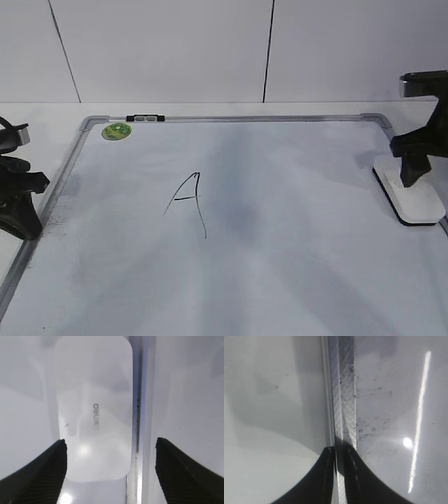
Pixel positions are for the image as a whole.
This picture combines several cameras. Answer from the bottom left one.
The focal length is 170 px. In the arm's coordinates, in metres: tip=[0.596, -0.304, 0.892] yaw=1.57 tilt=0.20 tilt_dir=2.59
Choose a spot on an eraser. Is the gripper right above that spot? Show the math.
Eraser: at (93, 412)
Spot straight below the gripper: (107, 434)
Error right in the image ~ -0.011 m
Error up in the image ~ 0.019 m
Image right, in the arm's axes = (cos(yaw), sin(yaw)) = (cos(1.57), sin(1.57)) = (0.001, 1.000)
Image up, in the arm's axes = (-sin(yaw), cos(yaw)) = (-1.000, 0.001)
Move = error right * image right + error up * image up = -0.011 * (0.001, 1.000) + 0.019 * (-1.000, 0.001) = (-0.019, -0.011) m
New position = tip + move = (0.596, -0.304) + (-0.019, -0.011) = (0.577, -0.315) m
Length of the move = sqrt((-0.019)**2 + (-0.011)**2) = 0.022 m
Lined up (within 0.02 m)? 0.022 >= 0.02, so no
